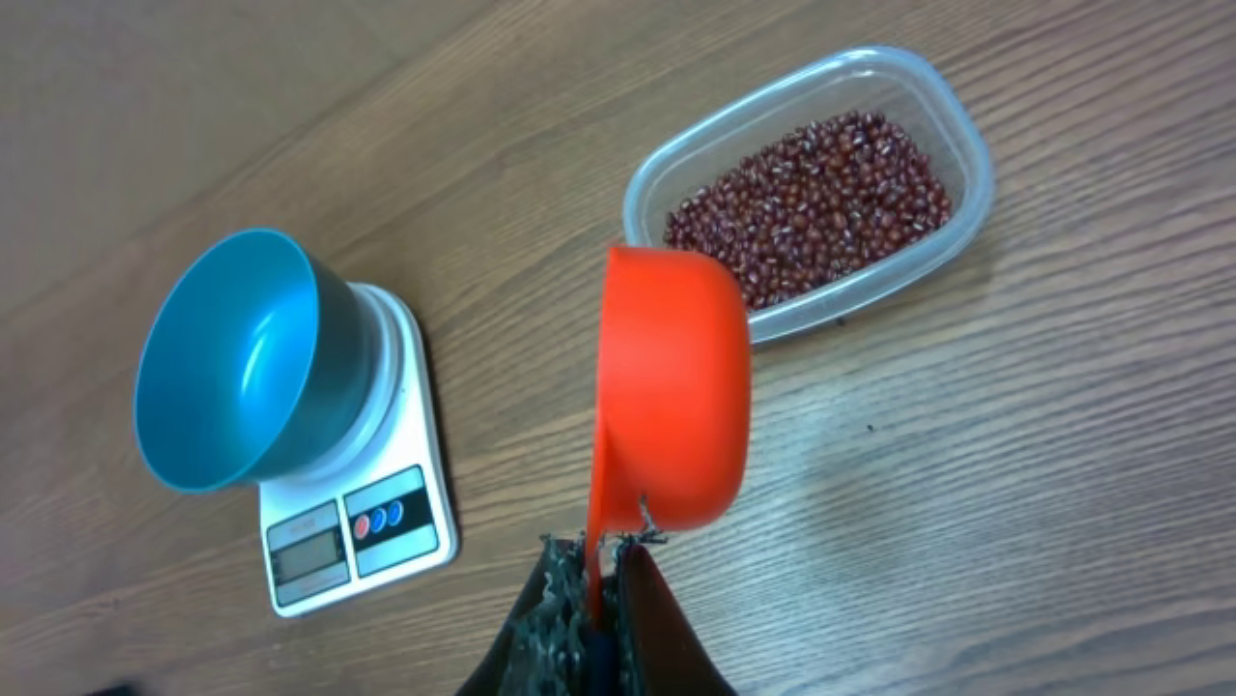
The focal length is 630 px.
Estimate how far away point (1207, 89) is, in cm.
29.2
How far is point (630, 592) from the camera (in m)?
0.07
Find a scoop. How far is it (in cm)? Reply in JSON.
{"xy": [659, 379], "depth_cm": 9.5}
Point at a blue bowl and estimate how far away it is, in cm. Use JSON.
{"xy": [255, 368], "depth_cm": 45.3}
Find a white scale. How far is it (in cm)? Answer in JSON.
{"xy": [358, 522], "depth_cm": 40.9}
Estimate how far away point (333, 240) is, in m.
0.53
